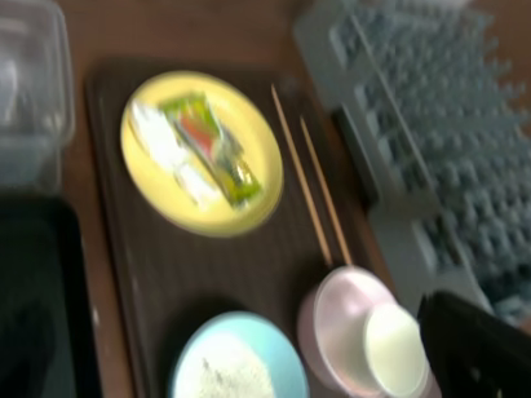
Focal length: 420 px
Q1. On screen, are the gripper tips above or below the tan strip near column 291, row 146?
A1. below

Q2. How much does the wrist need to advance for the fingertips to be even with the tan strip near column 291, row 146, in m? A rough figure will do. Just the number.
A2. 0.42

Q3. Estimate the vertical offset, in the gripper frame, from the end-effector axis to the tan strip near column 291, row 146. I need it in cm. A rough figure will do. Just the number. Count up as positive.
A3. -14

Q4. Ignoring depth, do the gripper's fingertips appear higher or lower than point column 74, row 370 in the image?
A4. higher

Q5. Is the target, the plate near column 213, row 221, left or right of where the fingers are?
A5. left

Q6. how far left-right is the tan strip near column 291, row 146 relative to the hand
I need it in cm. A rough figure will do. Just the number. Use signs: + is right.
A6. 7

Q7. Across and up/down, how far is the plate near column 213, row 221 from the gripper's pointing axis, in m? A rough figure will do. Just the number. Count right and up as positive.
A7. -0.02, -0.17

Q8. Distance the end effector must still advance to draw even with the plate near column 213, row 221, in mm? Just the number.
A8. 290

